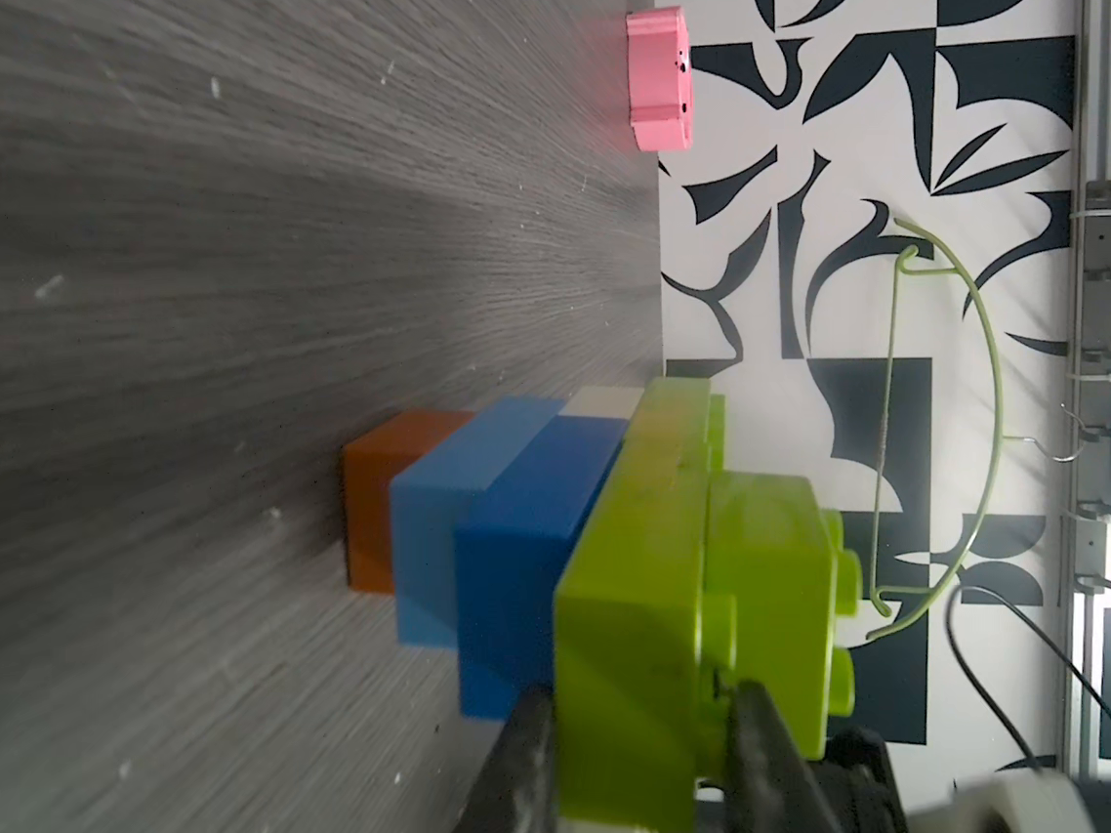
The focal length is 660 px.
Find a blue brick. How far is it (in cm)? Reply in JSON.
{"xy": [518, 534], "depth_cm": 10.6}
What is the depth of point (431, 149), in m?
0.184
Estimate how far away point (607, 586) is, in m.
0.082
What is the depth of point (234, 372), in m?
0.112
